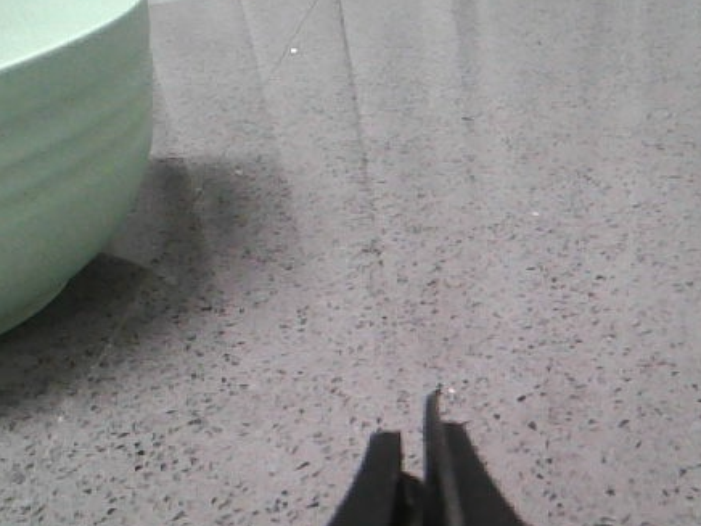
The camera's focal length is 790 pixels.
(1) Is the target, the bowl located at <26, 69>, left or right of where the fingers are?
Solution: Left
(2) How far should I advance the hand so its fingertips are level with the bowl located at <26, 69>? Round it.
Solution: 0.11 meters
